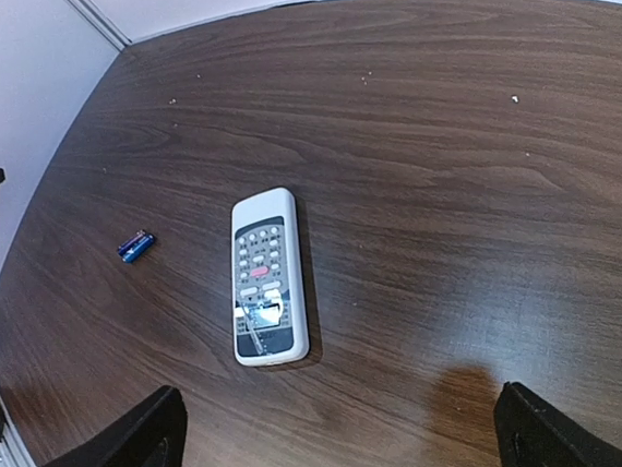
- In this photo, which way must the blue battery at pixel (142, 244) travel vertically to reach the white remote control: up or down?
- Down
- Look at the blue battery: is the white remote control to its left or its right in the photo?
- Right
